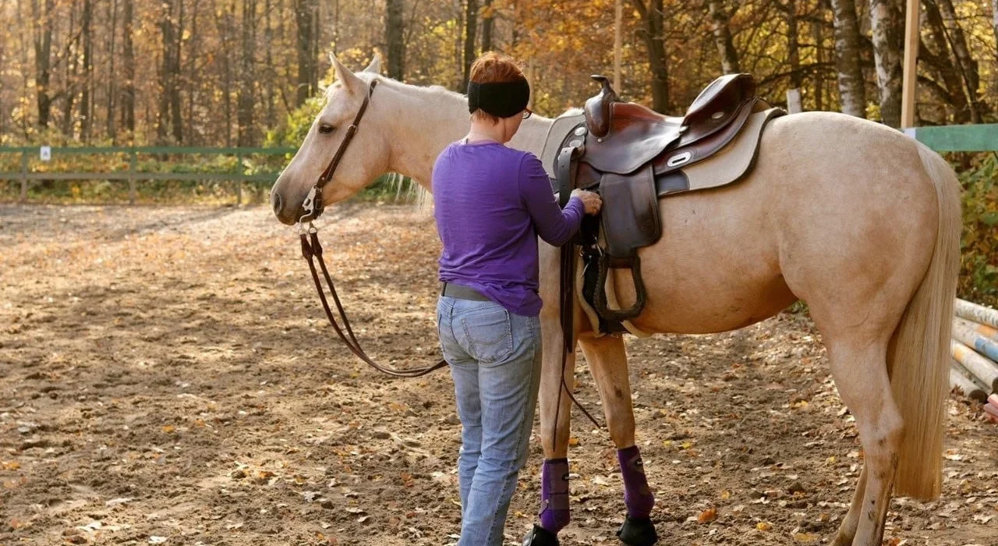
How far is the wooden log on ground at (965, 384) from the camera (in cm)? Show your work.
Endpoints: (950, 369), (985, 400)
Real size ≈ 29.1 cm
Size in the image = sqrt((985 - 950)^2 + (400 - 369)^2) = 47 px
Focal length ≈ 930 px
Distance from the camera = focal length * real size / size in the image = 930 * 29.1 / 47 = 575.8 cm
